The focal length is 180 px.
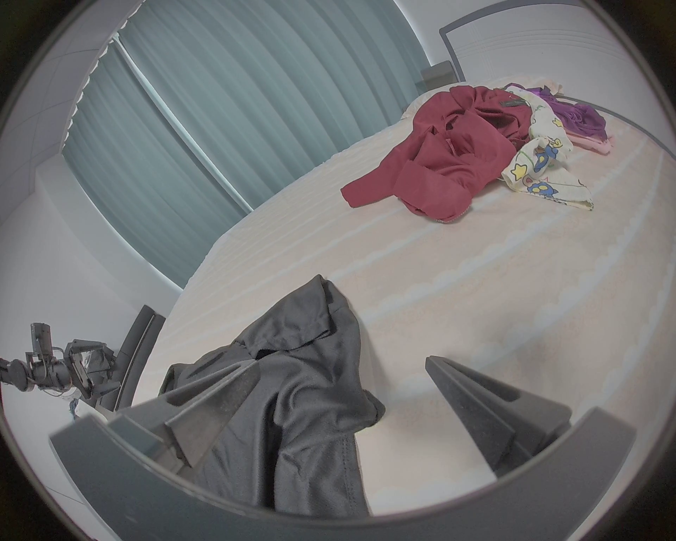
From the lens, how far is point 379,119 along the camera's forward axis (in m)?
1.057

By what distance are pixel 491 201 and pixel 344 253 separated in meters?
0.212

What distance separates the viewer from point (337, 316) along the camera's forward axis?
0.184 m

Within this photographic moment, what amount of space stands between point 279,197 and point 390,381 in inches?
37.80

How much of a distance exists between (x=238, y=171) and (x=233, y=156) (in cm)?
12.7

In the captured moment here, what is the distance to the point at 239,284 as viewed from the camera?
0.409 meters

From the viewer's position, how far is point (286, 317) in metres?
0.213

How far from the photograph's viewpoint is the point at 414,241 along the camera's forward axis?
20.6cm

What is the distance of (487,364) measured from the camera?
95mm

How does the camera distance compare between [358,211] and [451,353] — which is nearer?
[451,353]

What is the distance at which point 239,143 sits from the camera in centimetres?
107.0

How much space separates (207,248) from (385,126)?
1.938 metres

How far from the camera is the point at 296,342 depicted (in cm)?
18.6

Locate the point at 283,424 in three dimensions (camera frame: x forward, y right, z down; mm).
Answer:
(132, -49, 140)

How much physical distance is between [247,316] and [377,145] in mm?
719

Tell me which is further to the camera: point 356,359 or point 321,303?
point 321,303

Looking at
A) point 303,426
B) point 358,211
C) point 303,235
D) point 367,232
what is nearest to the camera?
point 303,426

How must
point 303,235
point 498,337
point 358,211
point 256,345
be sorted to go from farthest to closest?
point 303,235 → point 358,211 → point 256,345 → point 498,337

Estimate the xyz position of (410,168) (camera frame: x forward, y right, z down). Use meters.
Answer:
(0.227, 0.103, -0.145)

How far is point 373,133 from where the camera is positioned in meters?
1.122

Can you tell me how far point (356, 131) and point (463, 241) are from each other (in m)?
1.348

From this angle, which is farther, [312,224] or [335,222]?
[312,224]

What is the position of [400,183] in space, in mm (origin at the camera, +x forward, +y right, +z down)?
(249, 95, -130)
